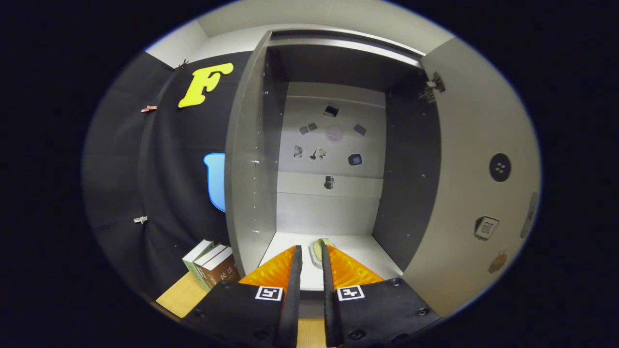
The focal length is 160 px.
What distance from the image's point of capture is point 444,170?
0.710 feet

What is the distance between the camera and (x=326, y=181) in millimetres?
520

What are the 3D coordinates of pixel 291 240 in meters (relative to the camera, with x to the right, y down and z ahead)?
(-0.071, 0.221, 0.468)

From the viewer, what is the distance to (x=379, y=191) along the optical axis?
520 millimetres

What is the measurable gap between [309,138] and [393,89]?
35.4 cm

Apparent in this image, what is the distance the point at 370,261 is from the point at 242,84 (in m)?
0.52

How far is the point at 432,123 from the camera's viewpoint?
0.24 m

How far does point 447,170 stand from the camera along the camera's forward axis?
20.7 cm

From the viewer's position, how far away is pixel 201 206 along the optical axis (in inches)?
24.08

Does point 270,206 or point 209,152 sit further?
point 209,152

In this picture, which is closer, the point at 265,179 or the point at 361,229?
the point at 265,179

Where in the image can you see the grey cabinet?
[251, 159]

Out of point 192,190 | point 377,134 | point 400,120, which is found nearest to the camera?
point 400,120

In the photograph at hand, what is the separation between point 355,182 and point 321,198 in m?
0.13

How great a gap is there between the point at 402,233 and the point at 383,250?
0.377 feet

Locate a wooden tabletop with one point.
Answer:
(181, 295)

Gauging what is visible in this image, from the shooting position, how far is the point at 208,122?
575 mm

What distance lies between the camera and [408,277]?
0.788 ft

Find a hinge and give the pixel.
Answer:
[432, 88]

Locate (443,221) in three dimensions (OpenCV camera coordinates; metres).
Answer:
(0.227, 0.083, 0.198)
